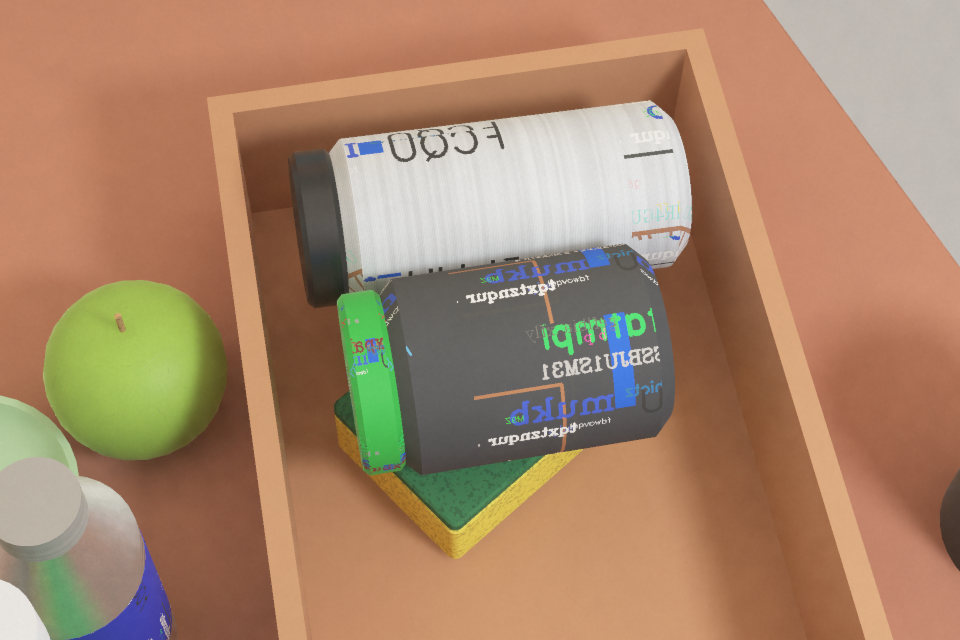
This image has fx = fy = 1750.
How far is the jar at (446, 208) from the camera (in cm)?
64.4
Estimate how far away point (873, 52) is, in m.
1.597
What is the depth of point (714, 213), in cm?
69.7
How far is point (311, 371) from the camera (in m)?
0.709
